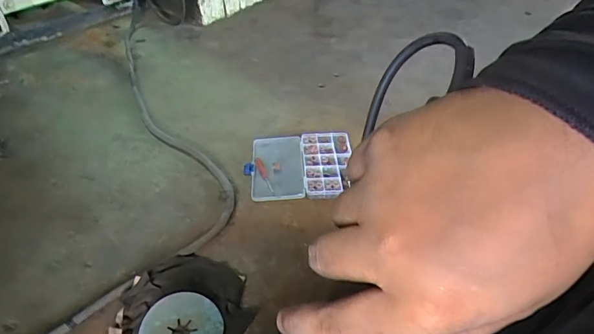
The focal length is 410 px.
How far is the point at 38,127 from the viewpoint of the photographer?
3.004ft

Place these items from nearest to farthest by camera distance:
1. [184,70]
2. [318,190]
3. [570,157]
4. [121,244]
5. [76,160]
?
[570,157] → [121,244] → [318,190] → [76,160] → [184,70]

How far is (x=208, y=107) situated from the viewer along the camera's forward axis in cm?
95.1

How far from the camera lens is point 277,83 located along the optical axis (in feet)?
3.418

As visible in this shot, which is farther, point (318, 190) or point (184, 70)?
point (184, 70)

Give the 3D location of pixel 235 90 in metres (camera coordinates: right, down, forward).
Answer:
(-0.146, -0.182, 0.981)

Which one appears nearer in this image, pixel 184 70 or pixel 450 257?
pixel 450 257

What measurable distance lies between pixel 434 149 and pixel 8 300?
683mm

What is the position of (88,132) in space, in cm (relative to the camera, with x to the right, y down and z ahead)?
(-46.1, -7.7, 90.8)

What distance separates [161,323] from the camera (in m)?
0.555

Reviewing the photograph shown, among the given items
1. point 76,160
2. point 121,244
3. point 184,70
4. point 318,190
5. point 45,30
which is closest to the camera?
point 121,244

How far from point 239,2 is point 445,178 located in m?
1.419

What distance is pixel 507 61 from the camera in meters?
0.144

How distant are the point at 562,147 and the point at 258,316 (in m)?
0.518

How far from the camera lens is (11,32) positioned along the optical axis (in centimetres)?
117.4

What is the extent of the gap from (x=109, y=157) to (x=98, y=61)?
1.335ft

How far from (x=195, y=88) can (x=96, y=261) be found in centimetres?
47.5

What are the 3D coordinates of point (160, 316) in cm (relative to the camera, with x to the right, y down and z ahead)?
(-18.6, 20.4, 55.8)

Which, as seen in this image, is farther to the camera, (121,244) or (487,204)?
(121,244)

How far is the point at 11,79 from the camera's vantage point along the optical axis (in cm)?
105.5

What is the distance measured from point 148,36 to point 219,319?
38.08 inches

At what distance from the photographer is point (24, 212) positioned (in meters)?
0.729

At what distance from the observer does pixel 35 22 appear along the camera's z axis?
1.231 meters
